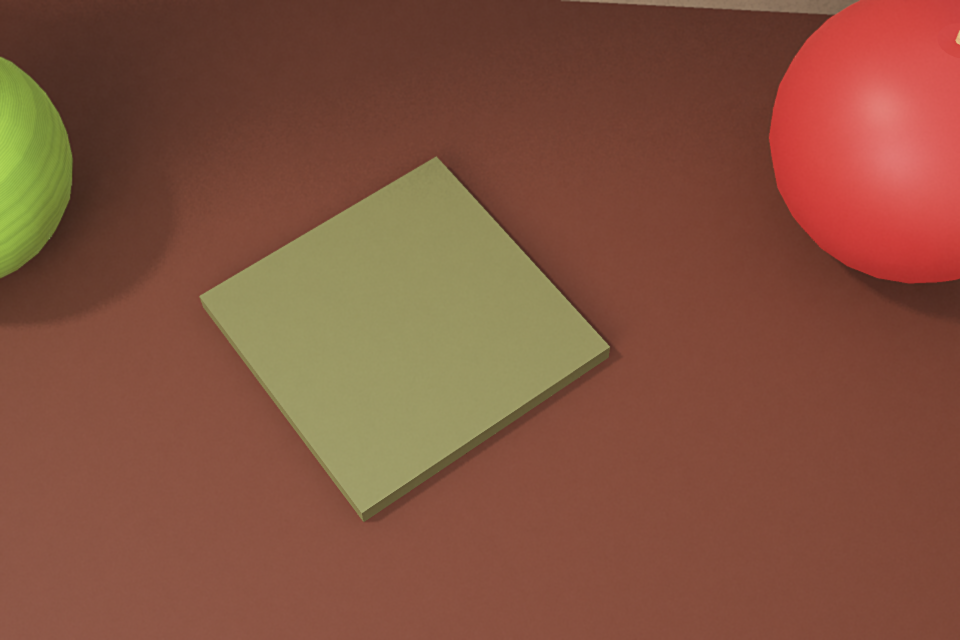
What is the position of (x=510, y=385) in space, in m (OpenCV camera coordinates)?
(0.008, 0.017, 0.352)

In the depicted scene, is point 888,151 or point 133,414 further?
point 133,414

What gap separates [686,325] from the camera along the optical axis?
0.367 meters

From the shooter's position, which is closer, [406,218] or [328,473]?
[328,473]

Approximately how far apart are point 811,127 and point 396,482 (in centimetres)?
13.3

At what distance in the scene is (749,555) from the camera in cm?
33.4

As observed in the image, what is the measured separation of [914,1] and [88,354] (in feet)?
0.748

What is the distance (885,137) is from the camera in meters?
0.322

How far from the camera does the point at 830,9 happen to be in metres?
0.422

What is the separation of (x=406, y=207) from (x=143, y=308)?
0.076 metres

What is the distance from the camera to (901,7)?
33.4 centimetres

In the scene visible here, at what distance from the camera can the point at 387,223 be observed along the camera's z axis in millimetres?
379

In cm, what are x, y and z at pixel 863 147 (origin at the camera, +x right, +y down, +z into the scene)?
(9.0, -4.1, 32.5)

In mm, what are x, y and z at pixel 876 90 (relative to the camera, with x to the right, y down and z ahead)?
(93, -54, 324)

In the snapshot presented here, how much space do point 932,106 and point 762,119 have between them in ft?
0.286

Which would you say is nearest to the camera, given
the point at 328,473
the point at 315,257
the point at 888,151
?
the point at 888,151

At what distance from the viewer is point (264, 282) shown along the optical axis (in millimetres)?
369

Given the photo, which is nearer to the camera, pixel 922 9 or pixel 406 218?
pixel 922 9

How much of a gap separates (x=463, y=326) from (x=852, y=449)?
0.341ft

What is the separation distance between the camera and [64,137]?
360 mm

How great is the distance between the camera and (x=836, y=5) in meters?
0.420

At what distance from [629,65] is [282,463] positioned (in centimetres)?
16.1

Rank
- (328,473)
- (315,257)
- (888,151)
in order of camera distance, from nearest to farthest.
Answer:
(888,151) < (328,473) < (315,257)
